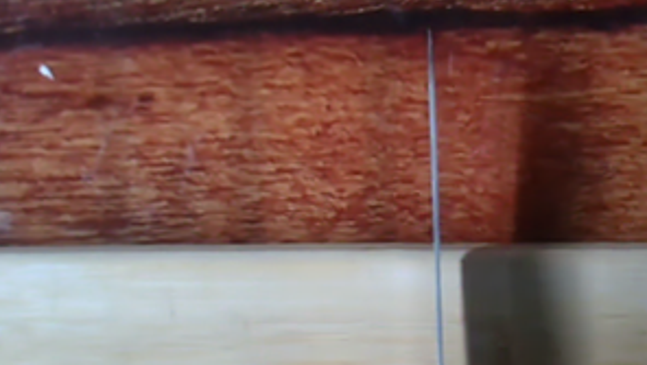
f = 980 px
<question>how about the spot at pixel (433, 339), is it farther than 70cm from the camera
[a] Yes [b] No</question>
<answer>b</answer>
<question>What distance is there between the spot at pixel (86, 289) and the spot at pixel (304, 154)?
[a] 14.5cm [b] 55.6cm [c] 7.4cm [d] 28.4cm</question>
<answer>c</answer>
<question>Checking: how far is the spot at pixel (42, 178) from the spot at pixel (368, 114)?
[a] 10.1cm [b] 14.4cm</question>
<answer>a</answer>
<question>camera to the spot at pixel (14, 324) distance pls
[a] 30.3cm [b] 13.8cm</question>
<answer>a</answer>
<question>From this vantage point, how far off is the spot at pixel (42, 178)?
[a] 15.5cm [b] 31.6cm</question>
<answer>b</answer>
